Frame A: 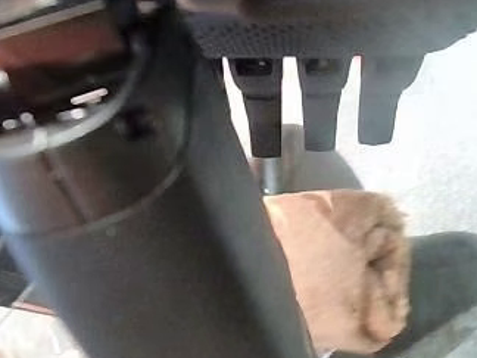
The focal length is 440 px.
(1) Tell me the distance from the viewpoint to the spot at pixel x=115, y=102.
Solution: 6.0 centimetres
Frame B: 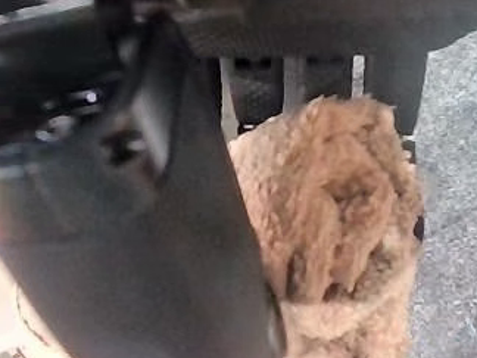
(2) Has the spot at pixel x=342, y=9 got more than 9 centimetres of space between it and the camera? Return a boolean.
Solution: False
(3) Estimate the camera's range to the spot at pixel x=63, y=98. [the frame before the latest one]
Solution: 6.7 centimetres
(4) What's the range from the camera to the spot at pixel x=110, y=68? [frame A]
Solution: 6.5 centimetres
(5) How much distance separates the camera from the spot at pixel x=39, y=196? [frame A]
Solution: 6.4 centimetres
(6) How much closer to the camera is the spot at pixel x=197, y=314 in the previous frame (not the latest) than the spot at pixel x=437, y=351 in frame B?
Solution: 47.2 centimetres
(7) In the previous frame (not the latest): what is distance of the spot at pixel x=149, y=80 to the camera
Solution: 6.2 centimetres
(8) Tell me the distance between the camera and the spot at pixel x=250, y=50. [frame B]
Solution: 7.7 centimetres
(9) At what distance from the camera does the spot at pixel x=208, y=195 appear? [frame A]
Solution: 7.1 centimetres
